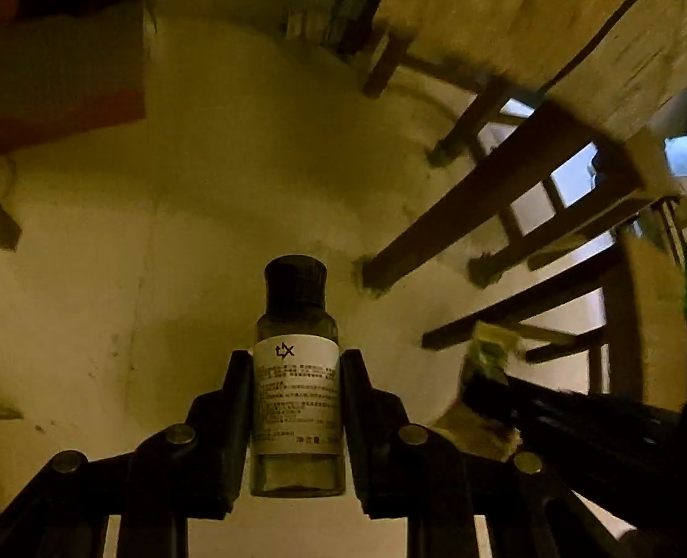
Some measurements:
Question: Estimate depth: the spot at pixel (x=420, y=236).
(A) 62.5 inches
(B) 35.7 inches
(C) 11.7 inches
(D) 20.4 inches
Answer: D

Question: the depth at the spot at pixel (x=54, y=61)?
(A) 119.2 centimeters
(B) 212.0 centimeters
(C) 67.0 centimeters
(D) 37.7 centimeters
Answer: D

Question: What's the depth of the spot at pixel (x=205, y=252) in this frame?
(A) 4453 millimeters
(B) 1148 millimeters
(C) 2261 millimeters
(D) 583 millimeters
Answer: D

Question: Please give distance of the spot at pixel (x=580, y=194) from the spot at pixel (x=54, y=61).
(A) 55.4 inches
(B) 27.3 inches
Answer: A

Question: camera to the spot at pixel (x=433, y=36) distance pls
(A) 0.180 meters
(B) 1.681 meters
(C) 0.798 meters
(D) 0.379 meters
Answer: A

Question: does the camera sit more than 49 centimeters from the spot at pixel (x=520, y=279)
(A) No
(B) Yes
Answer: B

